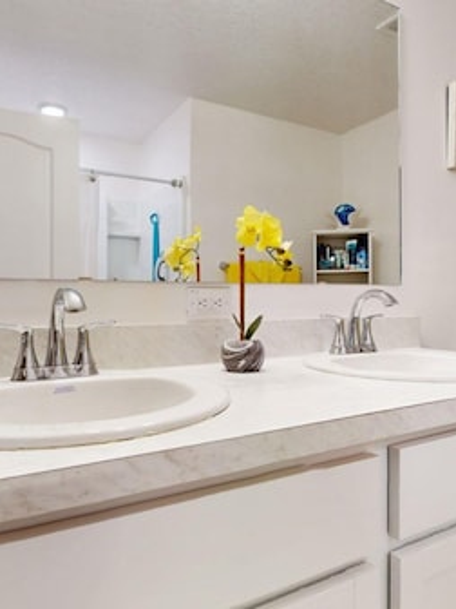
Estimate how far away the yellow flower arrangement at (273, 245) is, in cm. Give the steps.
Edge pixels: (251, 205), (251, 338)
True span ≈ 32.6 cm
Span in the image = 338 - 205 = 133 px
Focal length ≈ 460 px
Depth = focal length * true span / span in the image = 460 * 32.6 / 133 = 112.8 cm
